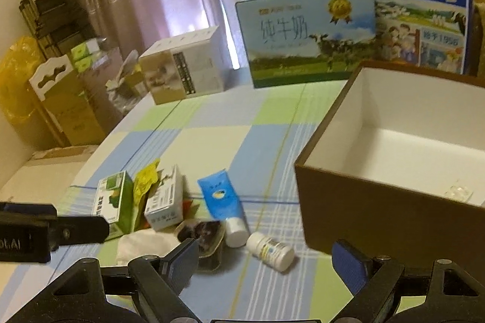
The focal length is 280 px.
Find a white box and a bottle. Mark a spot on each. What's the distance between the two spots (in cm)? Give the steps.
White box: at (184, 65), depth ≈ 57.8 cm
Bottle: at (273, 253), depth ≈ 27.6 cm
Difference in the image plane ≈ 38.0 cm
Depth difference = 57.8 - 27.6 = 30.2 cm
Straight-line distance = √(difference in the image plane² + depth difference²) = √(38.0² + 30.2²) = 48.5 cm
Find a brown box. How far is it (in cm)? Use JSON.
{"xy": [402, 132], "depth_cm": 40.8}
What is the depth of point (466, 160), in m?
0.343
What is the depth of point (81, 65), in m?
1.189
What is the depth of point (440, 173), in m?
0.337
